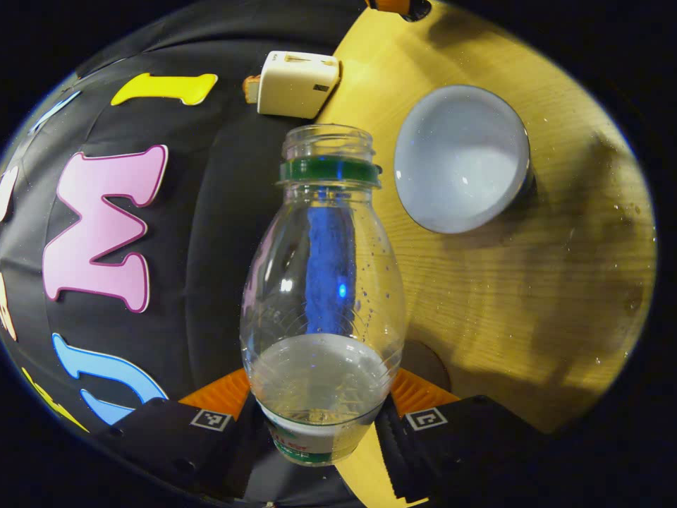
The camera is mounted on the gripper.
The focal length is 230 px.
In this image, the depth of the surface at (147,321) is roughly 0.279 m.
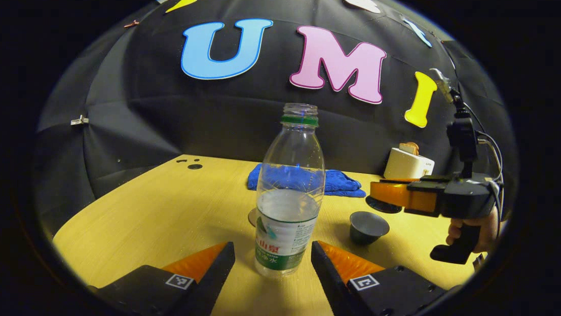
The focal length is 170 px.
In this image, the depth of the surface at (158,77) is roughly 0.403 m.
